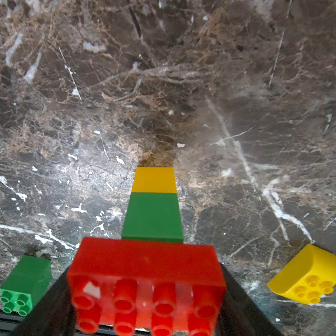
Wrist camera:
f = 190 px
The depth of the yellow dome at (306, 276) is 17.7 centimeters.
The longest measurement of the yellow dome at (306, 276) is around 5.9 centimeters.
The distance from the yellow dome at (306, 276) to the yellow square at (153, 178) is 17.3 centimeters.
Looking through the camera, the red oblong brick at (146, 279) is about 7.4 centimeters away.
